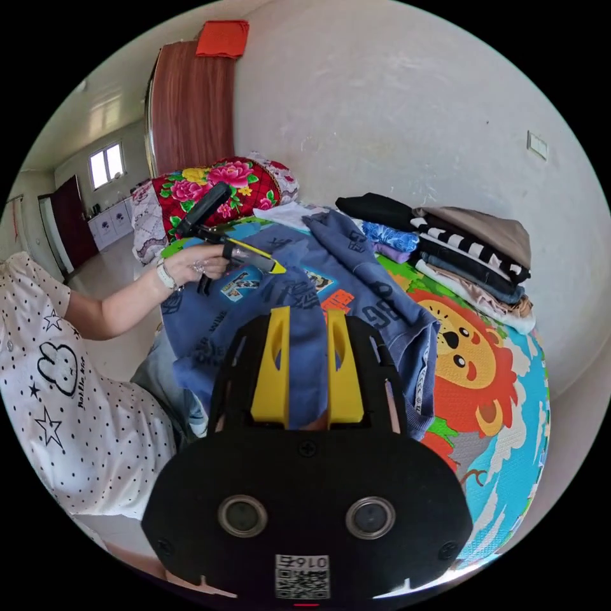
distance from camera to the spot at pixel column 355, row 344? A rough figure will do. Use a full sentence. Relative to the camera, the spot at pixel column 355, row 344 sits at a depth of 9 cm.
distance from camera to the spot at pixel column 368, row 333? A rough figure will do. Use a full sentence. Relative to the camera, the spot at pixel column 368, row 333 sits at a depth of 9 cm.
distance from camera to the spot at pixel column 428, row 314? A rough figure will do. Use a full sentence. Relative to the camera, the spot at pixel column 428, row 314 sits at a depth of 30 cm.
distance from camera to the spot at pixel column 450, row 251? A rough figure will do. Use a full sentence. Relative to the camera, the spot at pixel column 450, row 251 sits at a depth of 40 cm.
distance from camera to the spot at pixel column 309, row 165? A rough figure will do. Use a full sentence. Relative to the camera, the spot at pixel column 309, row 165 sits at a depth of 86 cm.
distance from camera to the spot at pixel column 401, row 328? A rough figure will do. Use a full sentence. Relative to the camera, the spot at pixel column 401, row 328 sits at a depth of 32 cm.
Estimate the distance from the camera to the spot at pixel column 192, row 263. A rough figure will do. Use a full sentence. The camera is separated from the spot at pixel column 192, row 263 by 26 cm.
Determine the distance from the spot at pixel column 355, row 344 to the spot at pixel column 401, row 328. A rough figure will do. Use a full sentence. The distance of the spot at pixel column 355, row 344 from the spot at pixel column 401, row 328 is about 28 cm.
